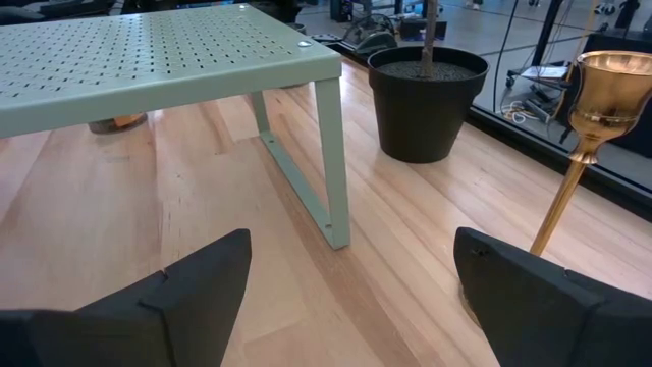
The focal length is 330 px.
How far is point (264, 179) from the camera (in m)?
0.350
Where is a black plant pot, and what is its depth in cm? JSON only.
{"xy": [422, 106], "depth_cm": 30.9}
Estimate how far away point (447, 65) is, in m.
0.360
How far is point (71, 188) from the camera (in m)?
0.352
